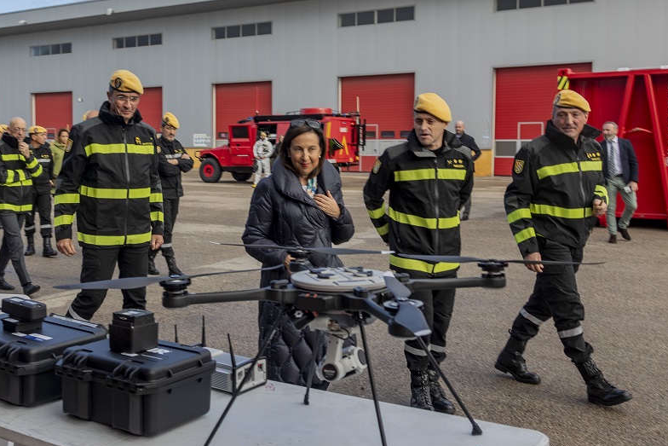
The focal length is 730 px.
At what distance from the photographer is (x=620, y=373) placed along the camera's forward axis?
5.46m

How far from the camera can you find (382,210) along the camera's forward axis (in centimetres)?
466

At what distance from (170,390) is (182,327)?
401 cm

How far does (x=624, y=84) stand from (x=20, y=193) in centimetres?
1017

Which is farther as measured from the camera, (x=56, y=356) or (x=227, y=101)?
(x=227, y=101)

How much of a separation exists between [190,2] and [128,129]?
100ft

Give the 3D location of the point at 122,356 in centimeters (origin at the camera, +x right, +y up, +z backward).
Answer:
(-71, -45, -242)

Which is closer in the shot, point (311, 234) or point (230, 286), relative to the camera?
point (311, 234)

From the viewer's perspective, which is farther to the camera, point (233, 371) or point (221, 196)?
point (221, 196)

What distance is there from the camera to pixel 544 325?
6803 mm

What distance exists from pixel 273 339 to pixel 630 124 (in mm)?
11001

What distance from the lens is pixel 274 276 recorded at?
13.2 ft

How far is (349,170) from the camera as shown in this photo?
31.8 metres

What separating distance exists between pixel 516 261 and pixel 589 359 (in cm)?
283

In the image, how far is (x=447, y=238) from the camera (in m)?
4.43

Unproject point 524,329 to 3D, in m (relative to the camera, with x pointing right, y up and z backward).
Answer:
(1.30, -0.73, -5.20)

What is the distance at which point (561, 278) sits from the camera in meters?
4.74

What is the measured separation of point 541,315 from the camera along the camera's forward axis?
16.7 ft

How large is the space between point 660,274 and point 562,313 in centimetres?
520

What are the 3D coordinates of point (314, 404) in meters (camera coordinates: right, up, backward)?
(-0.07, -0.66, -2.71)

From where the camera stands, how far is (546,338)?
6348 millimetres

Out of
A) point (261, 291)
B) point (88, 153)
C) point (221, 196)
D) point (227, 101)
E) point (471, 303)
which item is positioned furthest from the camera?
point (227, 101)

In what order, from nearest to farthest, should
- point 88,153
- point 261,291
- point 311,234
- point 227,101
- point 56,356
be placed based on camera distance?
1. point 261,291
2. point 56,356
3. point 311,234
4. point 88,153
5. point 227,101
